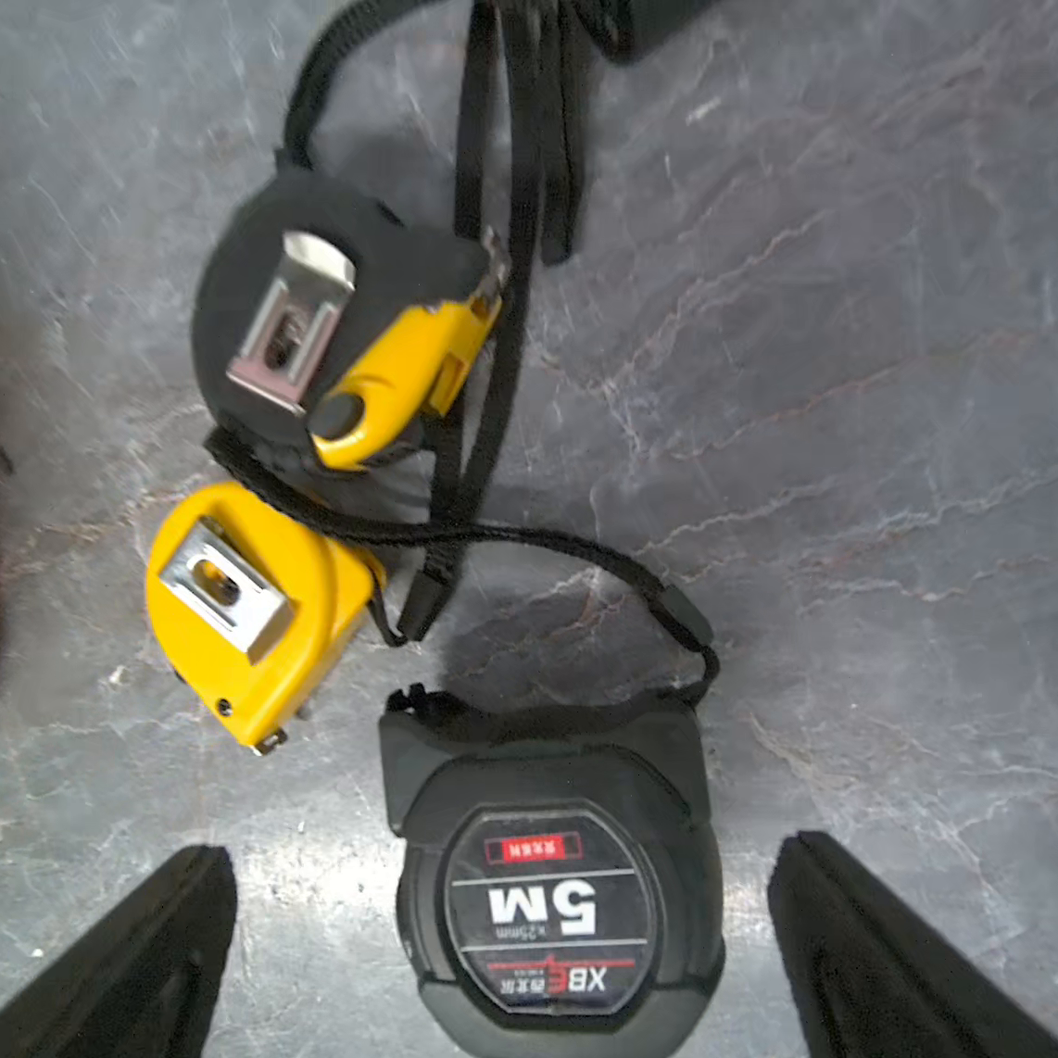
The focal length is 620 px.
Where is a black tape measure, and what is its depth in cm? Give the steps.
Position in the image: (560, 897)
Endpoints: (399, 889), (718, 859)
Size in the image = √((718 − 399)² + (889 − 859)²) = 320 px
Actual size ≈ 6.6 cm
Depth = focal length × actual size ÷ size in the image = 620 × 6.6 ÷ 320 = 12.8 cm
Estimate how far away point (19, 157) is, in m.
0.193
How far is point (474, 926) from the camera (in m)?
0.127
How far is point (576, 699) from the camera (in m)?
0.162
